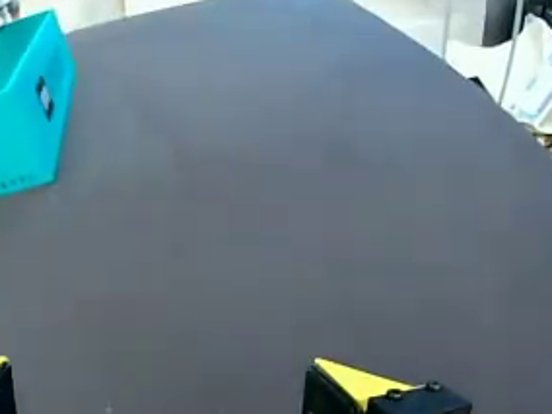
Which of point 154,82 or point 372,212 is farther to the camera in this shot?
point 154,82

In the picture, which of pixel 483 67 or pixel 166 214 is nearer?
pixel 166 214

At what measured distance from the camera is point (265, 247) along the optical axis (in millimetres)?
375

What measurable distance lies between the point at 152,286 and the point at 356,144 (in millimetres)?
287

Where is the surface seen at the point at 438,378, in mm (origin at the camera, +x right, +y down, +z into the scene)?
(132, 126, 280)

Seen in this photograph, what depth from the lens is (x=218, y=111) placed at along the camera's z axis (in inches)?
21.51

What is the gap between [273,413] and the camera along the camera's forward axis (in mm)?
266

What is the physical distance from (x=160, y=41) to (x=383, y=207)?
1.913 ft

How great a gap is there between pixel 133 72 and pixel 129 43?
0.160m

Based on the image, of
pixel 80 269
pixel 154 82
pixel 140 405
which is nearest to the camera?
pixel 140 405

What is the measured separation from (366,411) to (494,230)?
1.207 ft

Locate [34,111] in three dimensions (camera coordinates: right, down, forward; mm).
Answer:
(-284, -118, 421)

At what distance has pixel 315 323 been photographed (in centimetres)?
31.8

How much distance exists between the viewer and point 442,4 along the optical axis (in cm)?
324.6

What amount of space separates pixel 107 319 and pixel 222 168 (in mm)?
215

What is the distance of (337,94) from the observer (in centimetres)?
57.1

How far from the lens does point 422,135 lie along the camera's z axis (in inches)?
19.63

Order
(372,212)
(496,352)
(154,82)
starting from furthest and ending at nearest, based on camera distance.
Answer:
(154,82), (372,212), (496,352)

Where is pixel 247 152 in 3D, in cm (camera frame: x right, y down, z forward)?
(-3.2, -6.3, 47.8)

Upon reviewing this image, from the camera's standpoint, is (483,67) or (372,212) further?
(483,67)

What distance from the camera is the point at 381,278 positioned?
1.142 feet

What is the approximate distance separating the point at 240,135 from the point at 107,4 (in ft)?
13.789

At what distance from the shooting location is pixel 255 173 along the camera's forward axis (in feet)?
1.473
